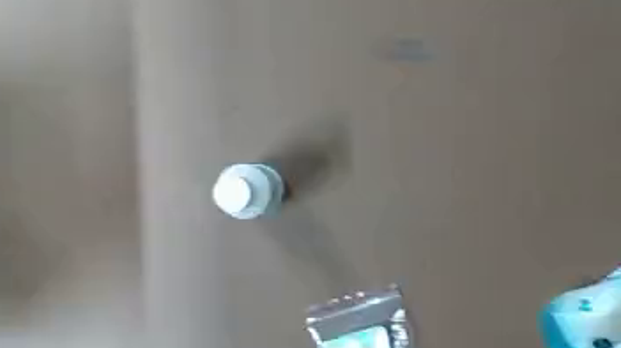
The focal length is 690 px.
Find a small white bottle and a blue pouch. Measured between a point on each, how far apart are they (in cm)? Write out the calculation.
Small white bottle: pixel (250, 191), depth ≈ 54.9 cm
Blue pouch: pixel (598, 324), depth ≈ 60.4 cm
Offset in the image plane ≈ 32.2 cm
Depth offset = 60.4 − 54.9 = 5.5 cm
Distance = √(offset in the image plane² + depth offset²) = √(32.2² + 5.5²) = 32.7 cm
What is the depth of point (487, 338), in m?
0.62
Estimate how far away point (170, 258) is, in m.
0.65
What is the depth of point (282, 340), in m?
0.64
